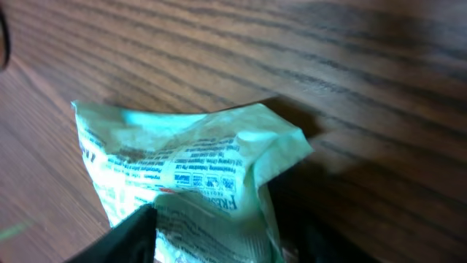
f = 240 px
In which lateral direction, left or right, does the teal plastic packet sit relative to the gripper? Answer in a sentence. Compared with the jaws, the teal plastic packet is off to the left.
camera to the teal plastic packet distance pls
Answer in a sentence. The estimated depth of the teal plastic packet from the camera is 0.084 meters.
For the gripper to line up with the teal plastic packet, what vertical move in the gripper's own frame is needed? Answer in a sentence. The up/down offset of the teal plastic packet from the tool axis, in the gripper frame, is 0.025 meters up.
